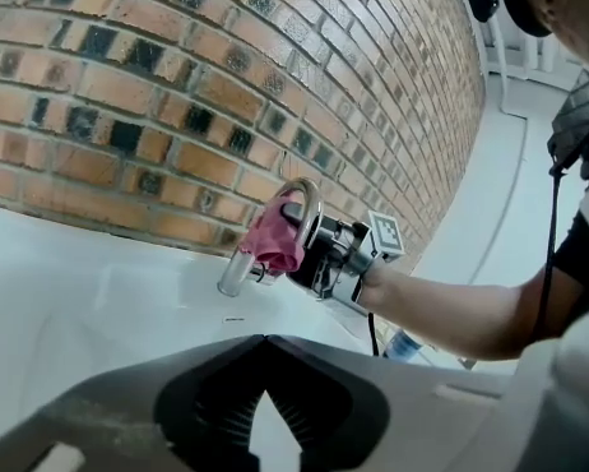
[request] The point at (198, 341) — depth? In centimeters, please.
[reply] Looks like 25.3 cm.
[request] The point at (247, 220) — depth? In centimeters, please.
[reply] Looks like 39.2 cm.
[request] The point at (298, 96) — depth? In centimeters, please.
[reply] Looks like 32.5 cm.
[request] The point at (133, 138) — depth? In centimeters, please.
[reply] Looks like 20.6 cm.
[request] The point at (290, 237) — depth? In centimeters, please.
[reply] Looks like 25.4 cm.
[request] The point at (244, 228) — depth? In centimeters, please.
[reply] Looks like 39.7 cm.
[request] Looking at this photo, what's the depth of the point at (145, 169)? In centimeters, please.
[reply] Somewhere near 23.7 cm.
